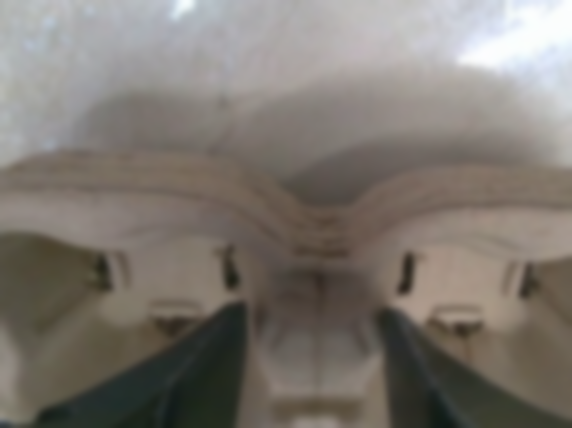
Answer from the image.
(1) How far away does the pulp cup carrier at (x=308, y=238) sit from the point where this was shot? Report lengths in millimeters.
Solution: 138 mm
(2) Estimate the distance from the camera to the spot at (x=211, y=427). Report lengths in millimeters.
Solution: 100 mm
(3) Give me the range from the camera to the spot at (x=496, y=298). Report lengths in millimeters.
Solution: 184 mm
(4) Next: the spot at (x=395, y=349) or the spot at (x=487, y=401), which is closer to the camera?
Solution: The spot at (x=487, y=401)
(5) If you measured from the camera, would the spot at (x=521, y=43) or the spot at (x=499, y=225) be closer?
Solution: The spot at (x=499, y=225)
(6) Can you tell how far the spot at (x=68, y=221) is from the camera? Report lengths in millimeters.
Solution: 127 mm
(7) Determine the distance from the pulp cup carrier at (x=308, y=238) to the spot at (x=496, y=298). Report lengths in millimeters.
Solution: 91 mm
